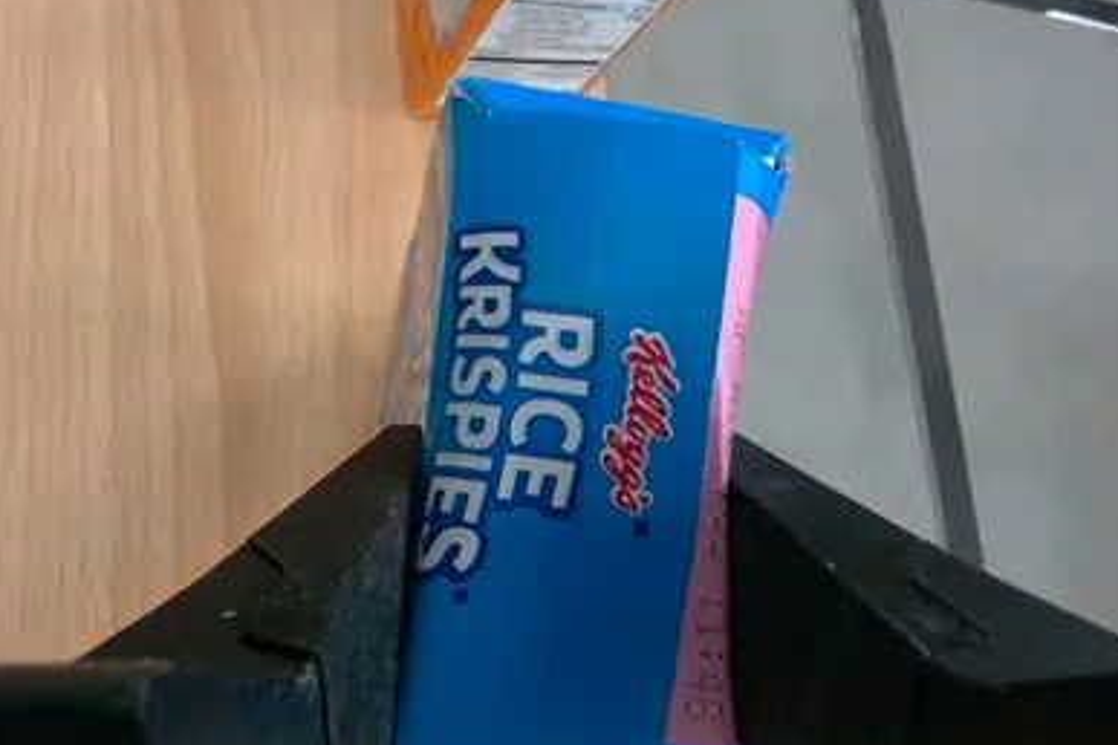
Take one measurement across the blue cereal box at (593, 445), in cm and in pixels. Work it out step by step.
Physical size ≈ 2.9 cm
Endpoints: (425, 437), (728, 453)
Size in pixels = sqrt((728 - 425)^2 + (453 - 437)^2) = 303 px
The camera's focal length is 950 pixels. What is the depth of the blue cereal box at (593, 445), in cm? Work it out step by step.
Distance = focal length * physical size / size in pixels = 950 * 2.9 / 303 = 9.1 cm
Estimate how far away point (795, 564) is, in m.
0.079
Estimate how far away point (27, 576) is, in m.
0.186
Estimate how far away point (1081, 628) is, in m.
0.064
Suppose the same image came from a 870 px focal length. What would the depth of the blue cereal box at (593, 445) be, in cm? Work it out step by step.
Distance = focal length * physical size / size in pixels = 870 * 2.9 / 303 = 8.3 cm
